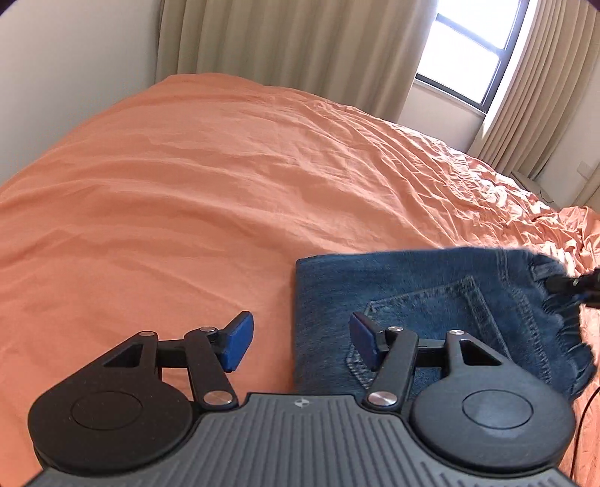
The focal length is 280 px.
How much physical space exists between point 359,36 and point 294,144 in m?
1.04

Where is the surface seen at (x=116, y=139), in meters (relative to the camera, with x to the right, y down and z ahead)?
(-0.322, -0.186, 0.378)

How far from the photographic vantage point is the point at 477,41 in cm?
110.6

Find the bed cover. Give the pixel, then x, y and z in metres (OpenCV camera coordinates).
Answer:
(225, 180), at (-0.107, -0.093, 0.370)

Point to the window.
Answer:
(476, 49)

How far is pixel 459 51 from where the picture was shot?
1.19m

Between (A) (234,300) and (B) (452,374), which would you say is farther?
(A) (234,300)

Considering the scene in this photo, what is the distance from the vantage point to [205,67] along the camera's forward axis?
45.30 inches

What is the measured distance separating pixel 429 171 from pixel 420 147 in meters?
0.21

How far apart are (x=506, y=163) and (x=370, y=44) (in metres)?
1.10

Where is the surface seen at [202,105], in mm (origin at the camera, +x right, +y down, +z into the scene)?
(-230, -323, 552)

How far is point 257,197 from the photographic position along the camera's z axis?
0.36 meters

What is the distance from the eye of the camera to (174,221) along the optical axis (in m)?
0.30

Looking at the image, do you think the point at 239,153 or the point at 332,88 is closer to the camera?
the point at 239,153

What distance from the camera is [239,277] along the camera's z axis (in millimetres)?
274

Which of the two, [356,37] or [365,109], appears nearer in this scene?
[356,37]

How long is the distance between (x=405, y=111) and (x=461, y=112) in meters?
0.38

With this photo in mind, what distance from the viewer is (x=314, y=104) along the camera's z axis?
734 millimetres

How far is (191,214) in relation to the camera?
1.012 feet
